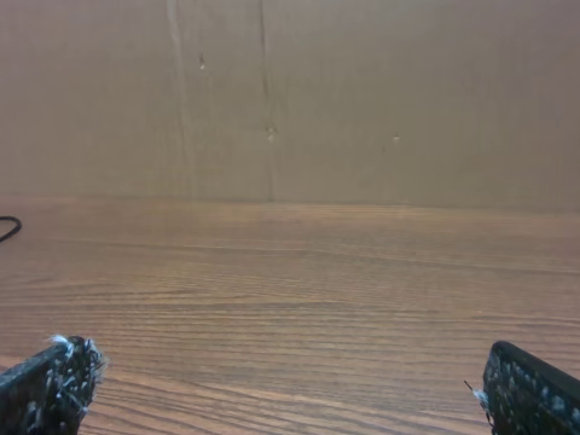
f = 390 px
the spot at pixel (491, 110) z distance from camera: 0.535m.
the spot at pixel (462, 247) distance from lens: 0.494m.
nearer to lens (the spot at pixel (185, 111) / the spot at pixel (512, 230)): The spot at pixel (512, 230).
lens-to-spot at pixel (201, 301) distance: 0.424m.
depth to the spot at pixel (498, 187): 0.576m.
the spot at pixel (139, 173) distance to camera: 0.696m.
